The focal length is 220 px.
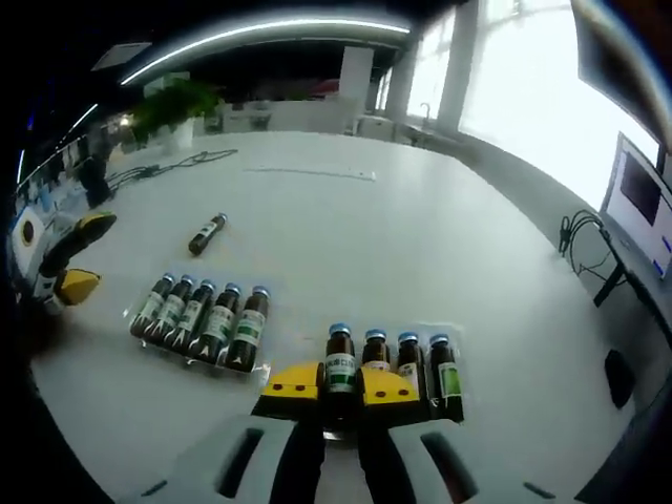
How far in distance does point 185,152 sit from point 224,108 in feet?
12.002

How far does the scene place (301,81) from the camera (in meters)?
3.242

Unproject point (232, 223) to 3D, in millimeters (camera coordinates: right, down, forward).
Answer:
(-150, -46, 260)

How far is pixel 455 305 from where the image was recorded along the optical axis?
0.198 m

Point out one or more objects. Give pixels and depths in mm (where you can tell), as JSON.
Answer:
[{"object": "clear tray", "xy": [463, 391]}, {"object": "brown medicine bottle", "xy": [339, 368], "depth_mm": 101}, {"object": "thin strip", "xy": [311, 173], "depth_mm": 432}]

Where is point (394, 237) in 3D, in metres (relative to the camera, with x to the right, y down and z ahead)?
(0.059, -0.026, 0.277)

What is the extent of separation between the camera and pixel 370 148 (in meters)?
0.721

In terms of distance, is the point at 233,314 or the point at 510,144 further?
the point at 510,144

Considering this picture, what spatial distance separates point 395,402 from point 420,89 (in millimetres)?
3644

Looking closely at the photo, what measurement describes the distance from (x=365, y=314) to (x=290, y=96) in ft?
15.255

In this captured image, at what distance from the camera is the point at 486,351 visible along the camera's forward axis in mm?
157

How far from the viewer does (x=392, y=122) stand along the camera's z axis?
2209mm

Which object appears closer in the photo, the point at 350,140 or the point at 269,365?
the point at 269,365

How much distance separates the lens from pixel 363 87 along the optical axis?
3.504 m

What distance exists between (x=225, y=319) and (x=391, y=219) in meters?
0.251

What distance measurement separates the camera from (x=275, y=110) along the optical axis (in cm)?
102.2

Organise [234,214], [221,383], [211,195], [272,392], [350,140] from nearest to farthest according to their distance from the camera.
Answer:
[272,392], [221,383], [234,214], [211,195], [350,140]

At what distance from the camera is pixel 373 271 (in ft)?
0.730
